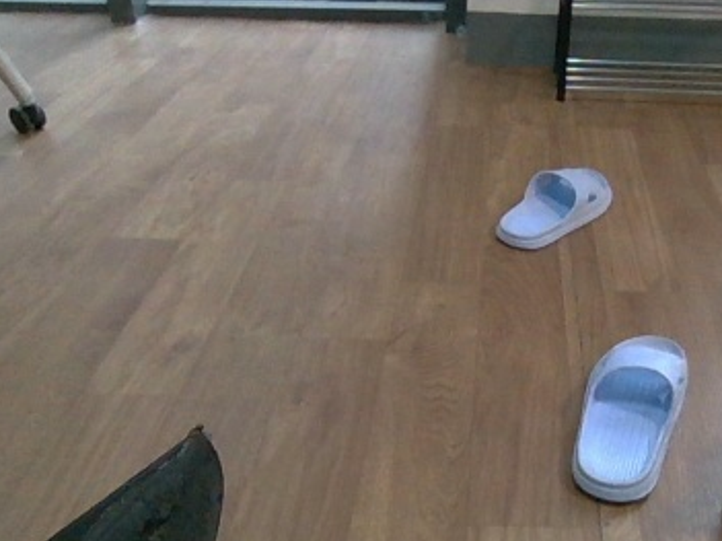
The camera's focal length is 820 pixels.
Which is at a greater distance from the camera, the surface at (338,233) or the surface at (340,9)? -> The surface at (340,9).
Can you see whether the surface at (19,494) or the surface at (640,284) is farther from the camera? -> The surface at (640,284).
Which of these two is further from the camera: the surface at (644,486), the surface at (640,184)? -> The surface at (640,184).
